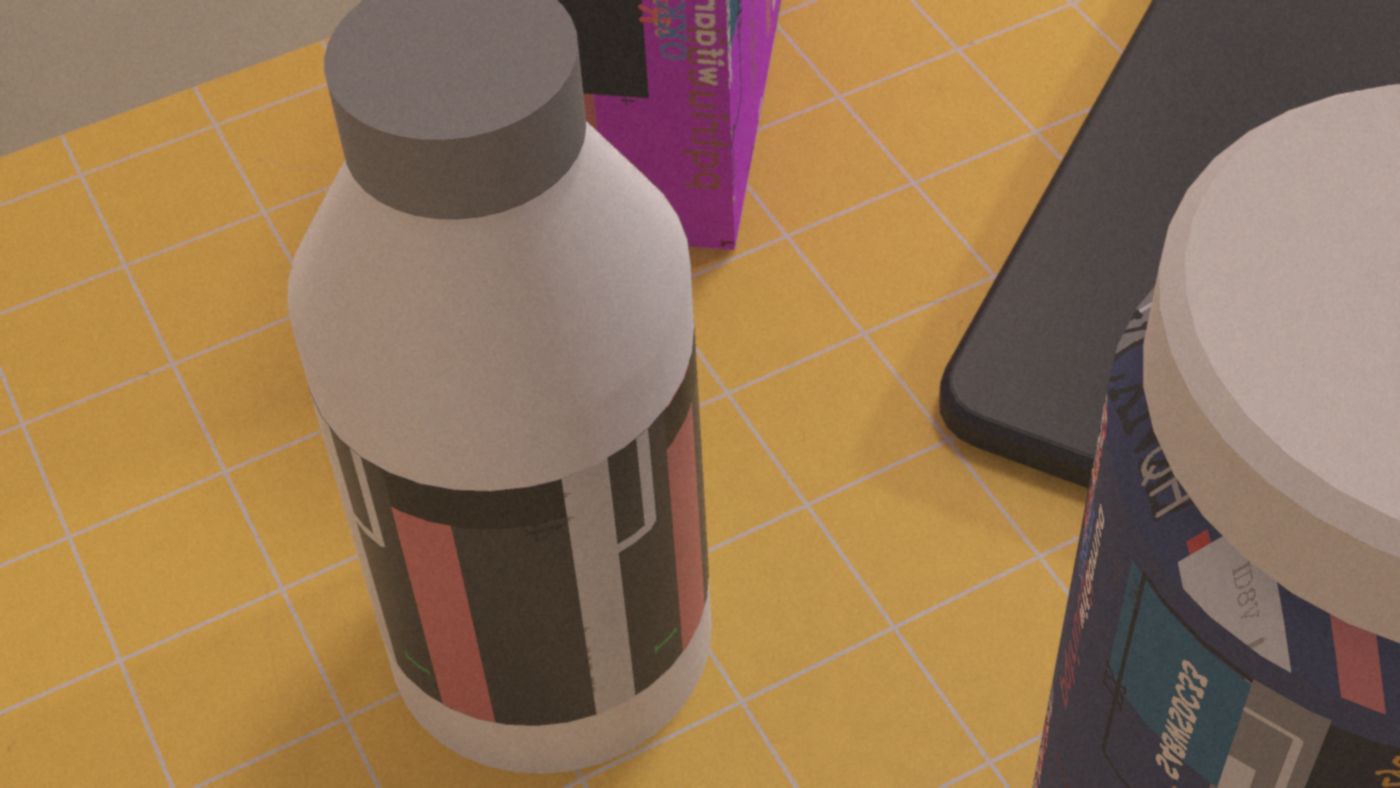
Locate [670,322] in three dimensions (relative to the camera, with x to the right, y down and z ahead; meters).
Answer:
(-0.004, -0.009, 0.262)

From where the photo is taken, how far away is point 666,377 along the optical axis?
0.874ft

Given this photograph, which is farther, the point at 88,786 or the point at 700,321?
the point at 700,321

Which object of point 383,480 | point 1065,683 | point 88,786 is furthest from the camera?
point 88,786

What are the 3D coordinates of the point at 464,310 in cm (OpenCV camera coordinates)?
(-2.9, -1.0, 24.7)

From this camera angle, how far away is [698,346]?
0.38 meters

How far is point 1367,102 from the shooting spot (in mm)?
193

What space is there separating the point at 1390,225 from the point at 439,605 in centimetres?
15.1

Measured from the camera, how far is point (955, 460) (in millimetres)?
357

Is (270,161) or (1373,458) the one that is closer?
(1373,458)

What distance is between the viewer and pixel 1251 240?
0.18 metres

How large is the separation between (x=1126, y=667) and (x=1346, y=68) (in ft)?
0.79

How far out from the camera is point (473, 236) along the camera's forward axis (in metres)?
0.24

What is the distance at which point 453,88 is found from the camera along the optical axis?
23.6 cm

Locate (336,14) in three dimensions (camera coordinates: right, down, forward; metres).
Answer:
(-0.151, -0.158, 0.847)

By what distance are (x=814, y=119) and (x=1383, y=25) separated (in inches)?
4.60

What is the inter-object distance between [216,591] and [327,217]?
0.11 meters

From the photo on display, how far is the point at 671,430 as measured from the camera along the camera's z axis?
275 mm

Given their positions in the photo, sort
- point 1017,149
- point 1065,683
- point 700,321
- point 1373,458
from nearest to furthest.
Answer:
point 1373,458
point 1065,683
point 700,321
point 1017,149

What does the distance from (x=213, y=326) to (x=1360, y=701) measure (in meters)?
0.26

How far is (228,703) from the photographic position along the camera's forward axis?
1.087 ft

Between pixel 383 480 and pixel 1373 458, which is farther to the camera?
pixel 383 480

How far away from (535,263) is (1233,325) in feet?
0.32
